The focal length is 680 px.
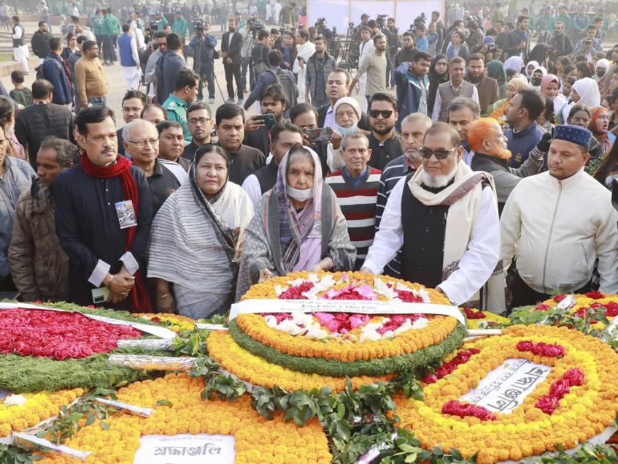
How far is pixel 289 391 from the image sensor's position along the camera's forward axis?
297cm

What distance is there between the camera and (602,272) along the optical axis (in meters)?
4.26

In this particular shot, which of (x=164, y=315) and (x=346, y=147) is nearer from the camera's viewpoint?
(x=164, y=315)

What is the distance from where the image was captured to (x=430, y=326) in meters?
3.38

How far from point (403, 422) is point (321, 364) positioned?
17.5 inches

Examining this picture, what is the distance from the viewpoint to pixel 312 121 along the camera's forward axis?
6.44 m

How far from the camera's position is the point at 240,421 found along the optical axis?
9.75ft

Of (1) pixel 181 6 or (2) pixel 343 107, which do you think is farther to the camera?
(1) pixel 181 6

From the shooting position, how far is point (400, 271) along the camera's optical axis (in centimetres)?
445

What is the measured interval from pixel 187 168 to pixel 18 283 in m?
1.66

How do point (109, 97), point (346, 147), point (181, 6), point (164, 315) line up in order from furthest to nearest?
point (181, 6) → point (109, 97) → point (346, 147) → point (164, 315)

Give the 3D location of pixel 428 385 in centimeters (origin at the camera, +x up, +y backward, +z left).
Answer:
(-71, -315, -56)

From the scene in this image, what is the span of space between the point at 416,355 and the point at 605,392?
32.8 inches

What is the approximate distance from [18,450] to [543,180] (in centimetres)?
340

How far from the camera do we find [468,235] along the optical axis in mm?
4181

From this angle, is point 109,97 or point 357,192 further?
point 109,97

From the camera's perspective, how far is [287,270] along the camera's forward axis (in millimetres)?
4392

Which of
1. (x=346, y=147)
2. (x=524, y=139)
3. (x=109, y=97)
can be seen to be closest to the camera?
(x=346, y=147)

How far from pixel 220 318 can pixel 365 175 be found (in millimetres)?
1814

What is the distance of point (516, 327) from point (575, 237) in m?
0.93

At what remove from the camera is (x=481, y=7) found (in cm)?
4297

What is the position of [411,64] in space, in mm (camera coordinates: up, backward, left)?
(2527, -10249, -1556)

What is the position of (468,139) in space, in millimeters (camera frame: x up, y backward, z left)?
(746, -5490, -1290)
